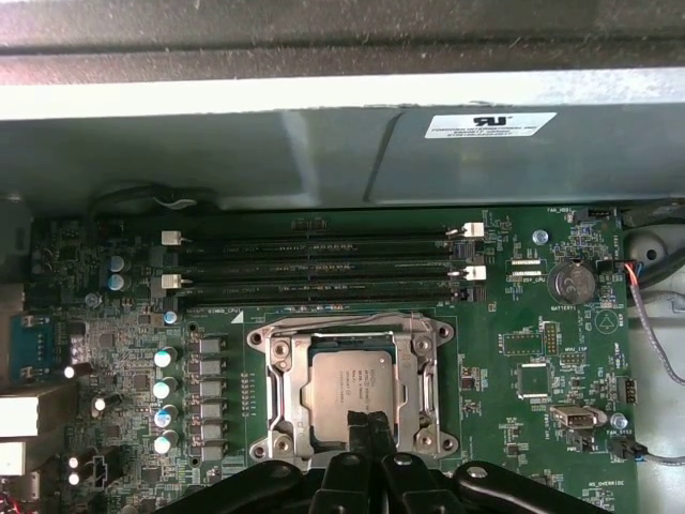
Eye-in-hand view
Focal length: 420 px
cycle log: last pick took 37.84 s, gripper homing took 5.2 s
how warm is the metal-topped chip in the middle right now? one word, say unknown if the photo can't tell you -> Unknown
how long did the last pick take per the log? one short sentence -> The last pick took 37.84 s.
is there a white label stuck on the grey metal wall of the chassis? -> Yes, there's a white label on the grey metal wall.
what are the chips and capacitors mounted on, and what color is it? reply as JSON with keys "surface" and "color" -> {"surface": "circuit board", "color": "green"}
Tell me how wide the coin battery @ x=572, y=282 is. Answer in a sentence. -> It's about 0.023 m across.
